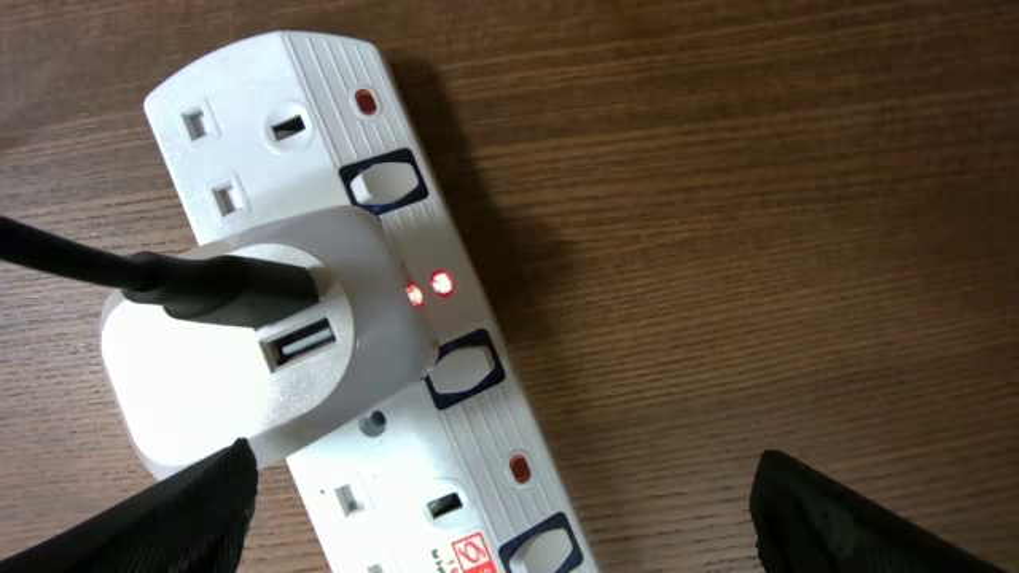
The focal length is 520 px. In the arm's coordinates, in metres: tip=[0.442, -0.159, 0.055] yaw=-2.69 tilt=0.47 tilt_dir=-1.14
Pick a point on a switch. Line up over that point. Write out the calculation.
Switch: at (384, 183)
Where the gripper would land: (503, 420)
Error right in the picture: about -0.033 m
Error up in the picture: about 0.064 m
Picture right, in the arm's axes = (cos(yaw), sin(yaw)) = (cos(-2.69), sin(-2.69)) = (-0.900, -0.436)
Picture up, in the arm's axes = (-sin(yaw), cos(yaw)) = (0.436, -0.900)
Move = error right * picture right + error up * picture up = -0.033 * (-0.900, -0.436) + 0.064 * (0.436, -0.900) = (0.058, -0.043) m
Goal = tip + move = (0.442, -0.159) + (0.058, -0.043) = (0.500, -0.202) m
Distance to move = sqrt(0.058^2 + (-0.043)^2) = 0.072 m
Lined up before the move (within 0.02 m)? 0.072 >= 0.02, so no
